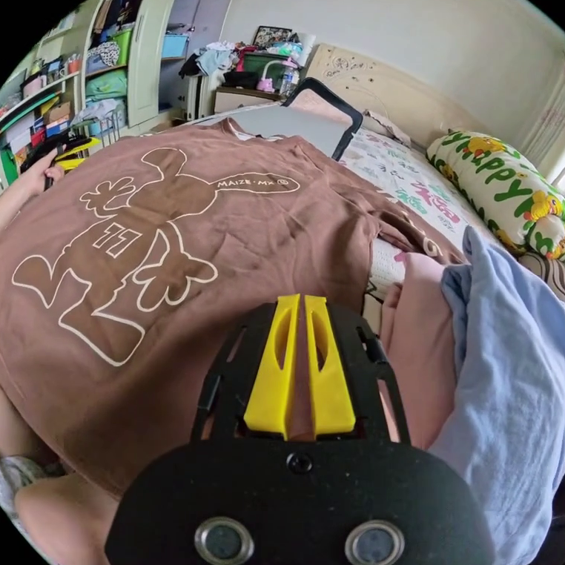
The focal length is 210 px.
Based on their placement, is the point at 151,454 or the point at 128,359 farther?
the point at 128,359

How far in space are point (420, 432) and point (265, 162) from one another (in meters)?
0.485

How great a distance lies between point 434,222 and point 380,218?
0.307m

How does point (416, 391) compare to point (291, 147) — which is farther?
point (291, 147)

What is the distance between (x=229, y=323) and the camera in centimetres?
18.8

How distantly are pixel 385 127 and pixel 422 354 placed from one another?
5.888 ft

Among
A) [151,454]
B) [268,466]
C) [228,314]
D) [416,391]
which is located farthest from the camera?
[228,314]

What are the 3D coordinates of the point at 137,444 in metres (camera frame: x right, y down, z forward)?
(-0.114, 0.118, 0.107)

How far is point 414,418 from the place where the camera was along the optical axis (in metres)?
0.127

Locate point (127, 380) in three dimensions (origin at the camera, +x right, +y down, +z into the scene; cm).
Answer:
(-12.8, 7.5, 13.3)

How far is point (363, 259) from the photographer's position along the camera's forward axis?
0.268 meters

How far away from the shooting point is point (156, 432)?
0.386 ft

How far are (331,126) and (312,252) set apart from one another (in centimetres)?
108.9

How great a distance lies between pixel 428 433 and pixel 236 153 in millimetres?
545

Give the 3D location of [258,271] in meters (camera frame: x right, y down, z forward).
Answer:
(-0.027, -0.012, 0.234)

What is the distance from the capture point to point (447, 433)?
9.6cm

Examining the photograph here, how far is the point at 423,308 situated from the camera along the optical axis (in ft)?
0.613

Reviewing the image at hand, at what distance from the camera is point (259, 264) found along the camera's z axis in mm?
240

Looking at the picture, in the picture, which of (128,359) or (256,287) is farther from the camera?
(256,287)

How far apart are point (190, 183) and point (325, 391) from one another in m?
0.359

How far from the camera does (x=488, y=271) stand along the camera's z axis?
13.1 centimetres

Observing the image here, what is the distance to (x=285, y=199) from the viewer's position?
32.8 cm

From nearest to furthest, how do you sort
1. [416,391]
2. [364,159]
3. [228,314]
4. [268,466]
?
[268,466], [416,391], [228,314], [364,159]
